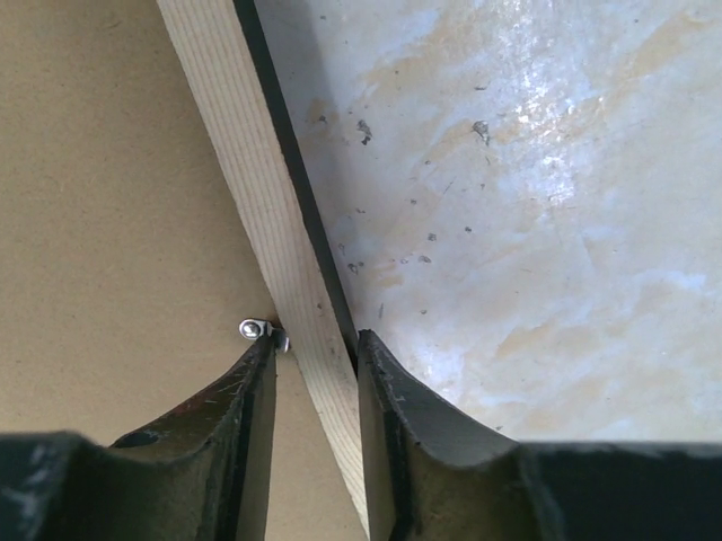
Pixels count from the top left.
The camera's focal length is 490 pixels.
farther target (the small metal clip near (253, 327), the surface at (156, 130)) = the small metal clip near (253, 327)
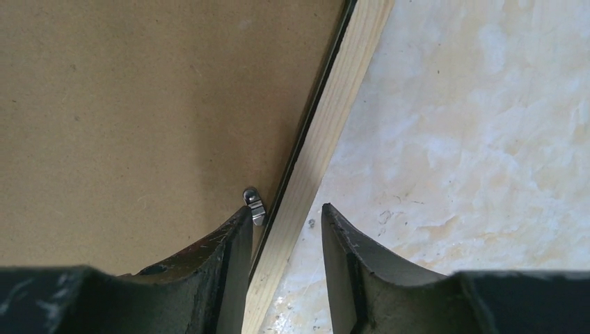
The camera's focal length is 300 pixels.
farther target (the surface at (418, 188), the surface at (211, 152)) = the surface at (418, 188)
